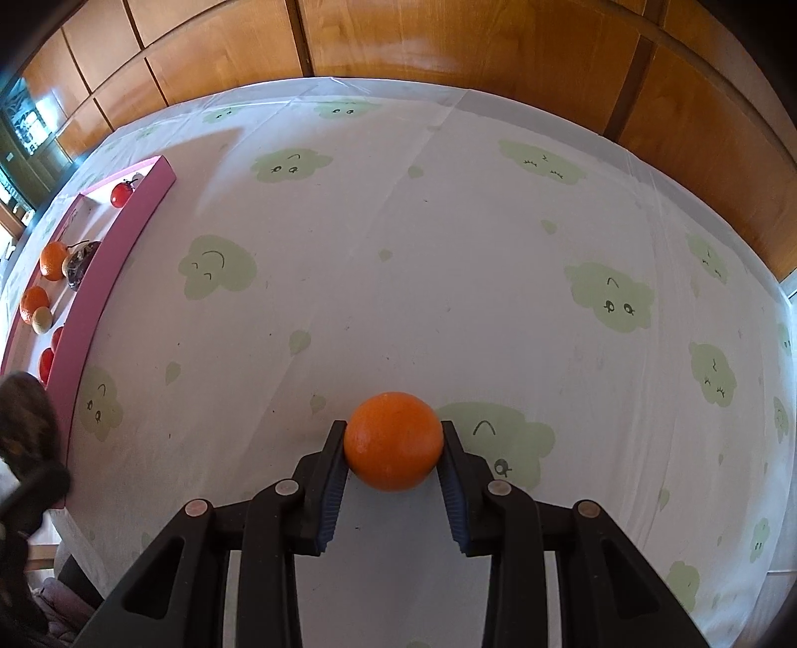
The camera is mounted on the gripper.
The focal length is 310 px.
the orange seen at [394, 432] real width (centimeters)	3
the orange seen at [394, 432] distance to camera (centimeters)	9
